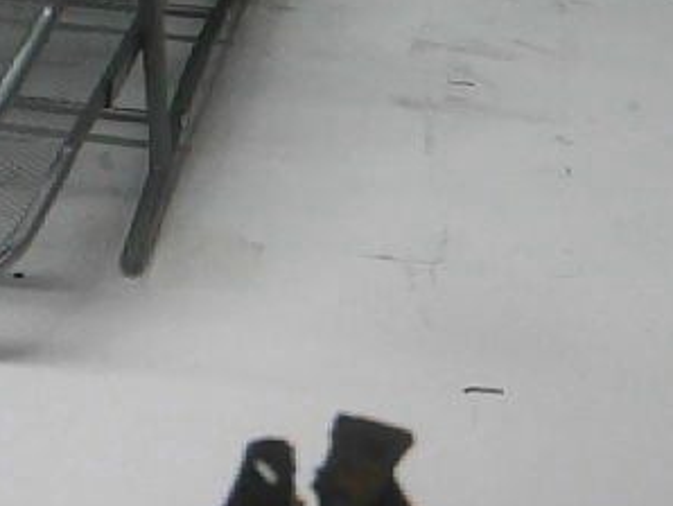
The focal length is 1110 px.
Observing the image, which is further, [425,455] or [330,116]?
[330,116]

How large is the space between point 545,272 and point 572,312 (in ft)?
0.084

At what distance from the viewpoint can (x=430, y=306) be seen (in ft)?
1.517

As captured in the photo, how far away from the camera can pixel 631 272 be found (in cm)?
48.0

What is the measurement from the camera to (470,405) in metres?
0.422

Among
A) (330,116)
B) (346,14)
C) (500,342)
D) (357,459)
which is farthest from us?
(346,14)

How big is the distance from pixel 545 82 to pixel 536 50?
0.099ft

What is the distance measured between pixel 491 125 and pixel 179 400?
229 millimetres

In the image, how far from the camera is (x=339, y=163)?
53.3cm

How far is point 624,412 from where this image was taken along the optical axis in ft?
1.385

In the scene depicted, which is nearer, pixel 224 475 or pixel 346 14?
pixel 224 475

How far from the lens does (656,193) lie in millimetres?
520

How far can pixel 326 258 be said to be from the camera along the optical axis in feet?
1.581

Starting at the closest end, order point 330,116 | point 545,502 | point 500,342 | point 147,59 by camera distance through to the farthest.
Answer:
1. point 545,502
2. point 500,342
3. point 147,59
4. point 330,116

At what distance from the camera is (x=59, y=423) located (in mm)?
410

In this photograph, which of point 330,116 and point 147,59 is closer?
point 147,59

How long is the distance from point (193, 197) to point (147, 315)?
78mm

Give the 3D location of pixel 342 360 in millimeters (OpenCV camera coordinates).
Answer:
(2, 42, 437)

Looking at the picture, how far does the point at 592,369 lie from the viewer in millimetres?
437

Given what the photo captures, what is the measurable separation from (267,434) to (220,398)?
0.99 inches

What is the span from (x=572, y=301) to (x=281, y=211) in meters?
0.134

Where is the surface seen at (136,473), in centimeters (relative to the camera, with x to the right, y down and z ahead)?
(-7.1, 7.8, 39.5)

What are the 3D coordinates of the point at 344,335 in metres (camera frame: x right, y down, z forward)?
(0.003, 0.033, 0.448)
